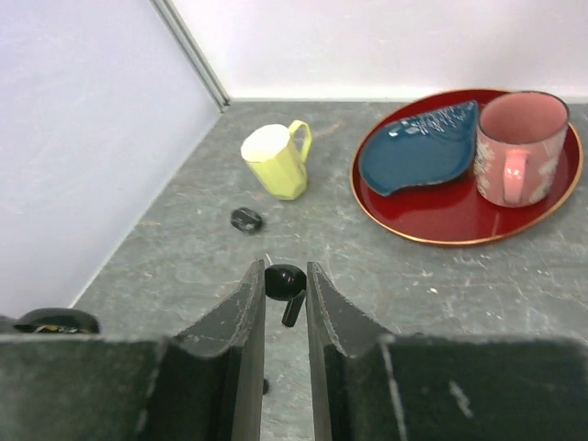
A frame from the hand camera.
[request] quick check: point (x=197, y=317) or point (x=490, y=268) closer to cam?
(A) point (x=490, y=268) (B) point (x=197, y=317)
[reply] (A)
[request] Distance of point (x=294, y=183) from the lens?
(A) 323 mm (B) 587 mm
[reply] (B)
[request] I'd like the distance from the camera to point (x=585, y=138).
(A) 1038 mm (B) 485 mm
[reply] (B)
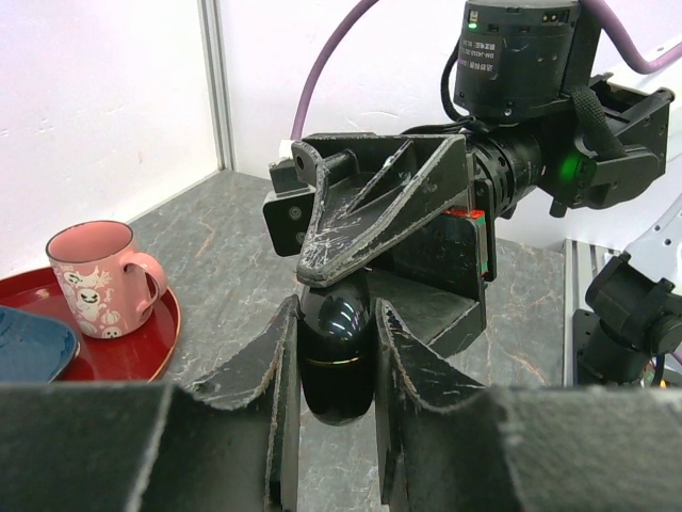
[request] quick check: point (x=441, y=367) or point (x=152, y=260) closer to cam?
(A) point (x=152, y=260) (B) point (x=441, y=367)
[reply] (B)
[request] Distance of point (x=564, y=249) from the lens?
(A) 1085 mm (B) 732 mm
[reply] (B)
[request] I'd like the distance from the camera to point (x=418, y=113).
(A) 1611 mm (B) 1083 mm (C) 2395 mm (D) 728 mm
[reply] (D)
